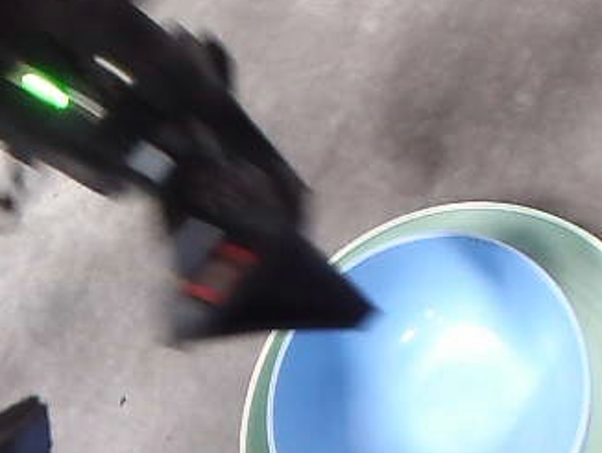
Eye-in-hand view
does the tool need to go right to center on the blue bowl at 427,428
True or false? True
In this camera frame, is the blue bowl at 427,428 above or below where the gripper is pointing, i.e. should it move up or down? down
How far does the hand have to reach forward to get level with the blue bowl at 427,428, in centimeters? 21.7
